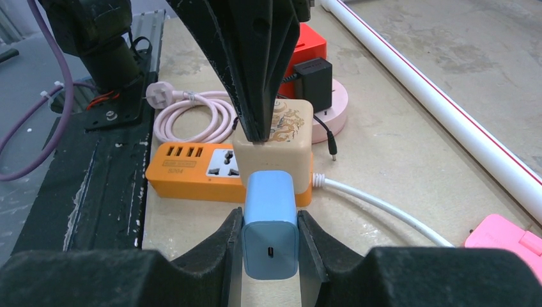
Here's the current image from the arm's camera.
Is the light-blue plug at x=270, y=224 more than 6 centimeters in width?
=> no
What is the real-world size of the light-blue plug at x=270, y=224 at its longest? No need to be exact.
=> approx. 6 centimeters
Which lies at the greater depth: the light-blue plug at x=270, y=224 or the orange power strip at x=192, y=167?
=> the orange power strip
depth of the red block at x=310, y=45
No need to be exact.
=> approx. 28 centimeters
